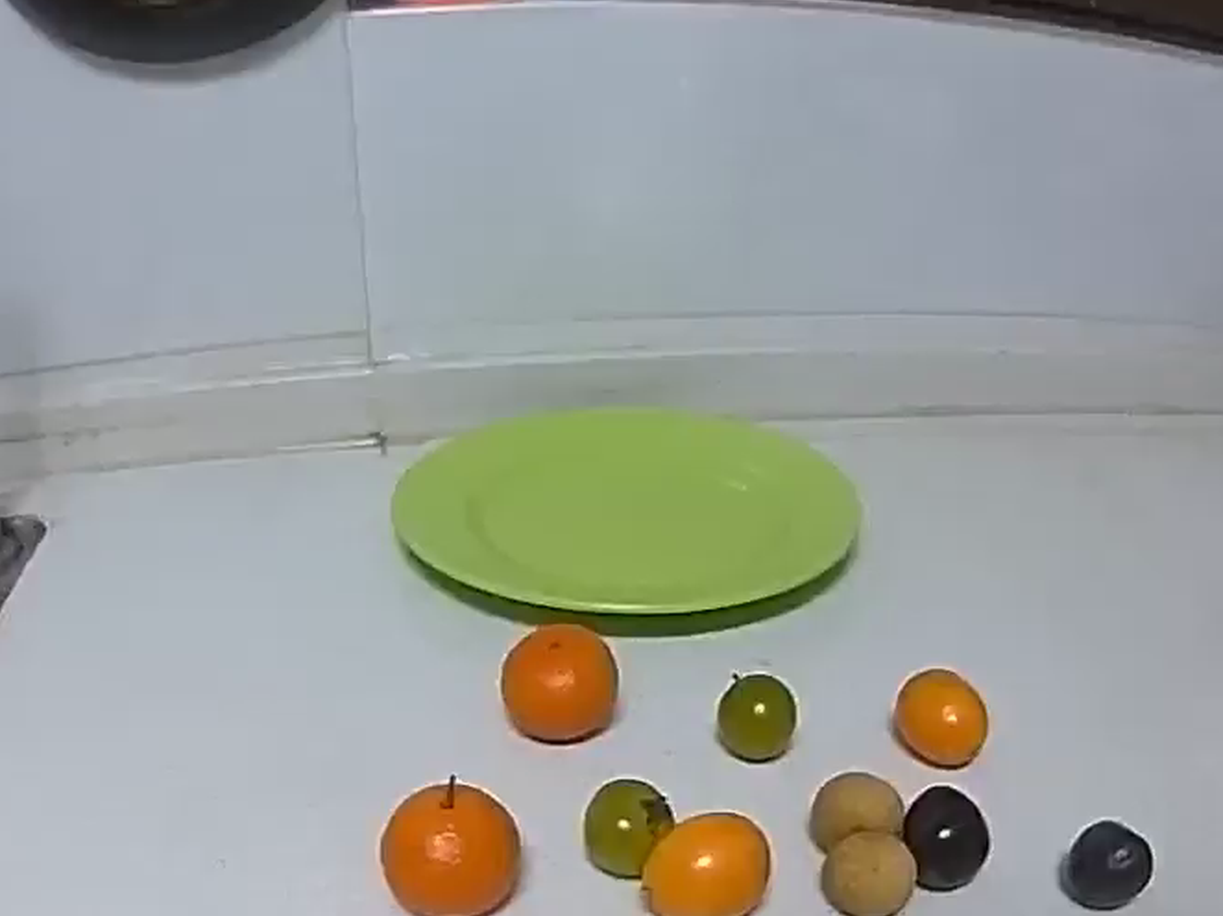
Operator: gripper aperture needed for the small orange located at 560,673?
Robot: 3.9 centimetres
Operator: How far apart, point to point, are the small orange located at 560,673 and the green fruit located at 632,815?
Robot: 7.0 centimetres
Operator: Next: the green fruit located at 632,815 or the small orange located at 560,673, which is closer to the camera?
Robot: The green fruit
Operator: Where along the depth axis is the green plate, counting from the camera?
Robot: 54.1 centimetres
